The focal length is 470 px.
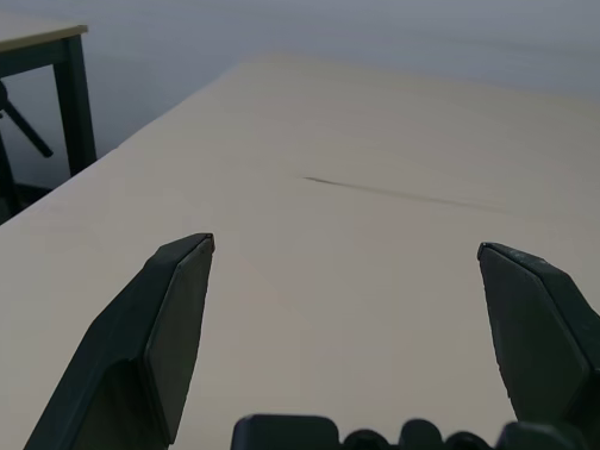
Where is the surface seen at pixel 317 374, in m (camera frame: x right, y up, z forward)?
(0.009, -0.074, 0.229)

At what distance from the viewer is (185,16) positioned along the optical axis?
44.90 inches

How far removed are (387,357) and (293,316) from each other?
0.189 ft

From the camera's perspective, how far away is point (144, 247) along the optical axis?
0.32 metres

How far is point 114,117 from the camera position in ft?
4.52

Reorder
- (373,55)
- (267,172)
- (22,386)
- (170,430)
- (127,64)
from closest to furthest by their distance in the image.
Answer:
1. (170,430)
2. (22,386)
3. (267,172)
4. (373,55)
5. (127,64)

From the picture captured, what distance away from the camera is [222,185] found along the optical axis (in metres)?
0.41

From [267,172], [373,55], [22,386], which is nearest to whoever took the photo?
[22,386]

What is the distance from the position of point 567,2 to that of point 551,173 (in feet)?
1.86

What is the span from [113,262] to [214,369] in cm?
11.3

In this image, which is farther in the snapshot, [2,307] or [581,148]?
[581,148]

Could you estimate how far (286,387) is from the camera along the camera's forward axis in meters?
0.22

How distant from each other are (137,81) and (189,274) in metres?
1.33

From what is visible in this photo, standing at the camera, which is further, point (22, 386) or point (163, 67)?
point (163, 67)

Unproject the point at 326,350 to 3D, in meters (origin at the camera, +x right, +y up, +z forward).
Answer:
(0.014, -0.066, 0.244)

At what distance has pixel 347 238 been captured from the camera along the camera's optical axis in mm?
344

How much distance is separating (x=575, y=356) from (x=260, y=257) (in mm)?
250

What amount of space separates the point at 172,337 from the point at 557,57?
103.3 cm

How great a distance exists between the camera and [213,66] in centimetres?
118.9

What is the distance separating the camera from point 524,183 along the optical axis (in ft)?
1.48

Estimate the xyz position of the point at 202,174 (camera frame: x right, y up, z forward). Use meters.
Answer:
(-0.087, 0.045, 0.426)

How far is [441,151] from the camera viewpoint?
51.1 centimetres

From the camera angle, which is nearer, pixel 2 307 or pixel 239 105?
pixel 2 307
